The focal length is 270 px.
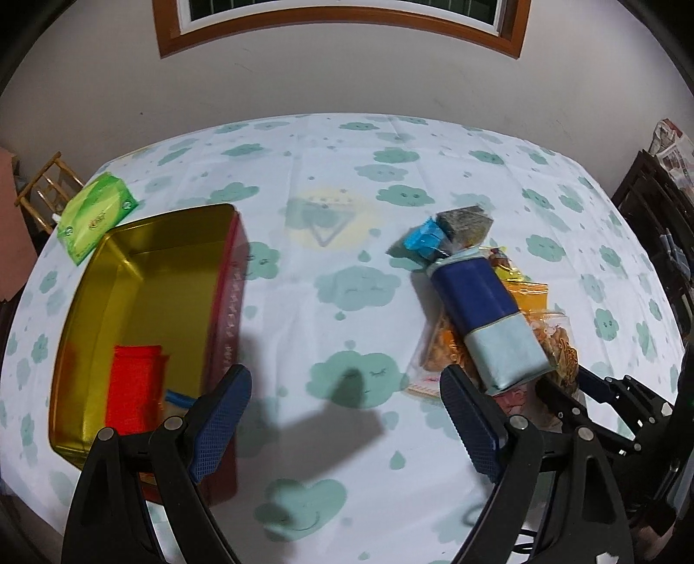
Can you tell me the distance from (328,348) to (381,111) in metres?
1.138

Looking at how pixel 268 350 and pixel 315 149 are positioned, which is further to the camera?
pixel 315 149

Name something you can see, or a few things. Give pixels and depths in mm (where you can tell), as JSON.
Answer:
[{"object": "red packet", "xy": [132, 384], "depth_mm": 156}, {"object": "blue-ended candy", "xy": [178, 398], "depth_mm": 157}, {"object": "green tissue pack", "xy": [95, 214]}, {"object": "gold-lined red toffee tin", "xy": [143, 277], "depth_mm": 227}]

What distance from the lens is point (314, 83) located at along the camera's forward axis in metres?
0.829

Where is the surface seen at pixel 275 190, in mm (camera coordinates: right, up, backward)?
(-85, 125, -297)

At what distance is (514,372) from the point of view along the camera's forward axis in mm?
147

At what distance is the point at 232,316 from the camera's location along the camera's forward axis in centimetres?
18.9

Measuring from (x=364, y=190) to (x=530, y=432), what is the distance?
29.4 centimetres

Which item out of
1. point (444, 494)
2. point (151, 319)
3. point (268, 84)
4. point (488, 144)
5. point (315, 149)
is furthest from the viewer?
point (268, 84)

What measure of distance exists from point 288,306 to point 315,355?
4.8 cm

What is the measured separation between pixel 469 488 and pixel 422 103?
1.270 metres

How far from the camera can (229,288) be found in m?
0.183

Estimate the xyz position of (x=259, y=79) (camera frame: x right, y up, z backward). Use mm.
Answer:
(-351, 872, -778)

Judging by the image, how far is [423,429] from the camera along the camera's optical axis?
16.7 cm

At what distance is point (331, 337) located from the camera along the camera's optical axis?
0.666 feet

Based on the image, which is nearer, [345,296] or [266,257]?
[345,296]

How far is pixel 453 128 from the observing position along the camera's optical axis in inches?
17.13

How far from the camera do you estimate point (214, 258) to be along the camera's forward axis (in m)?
0.238
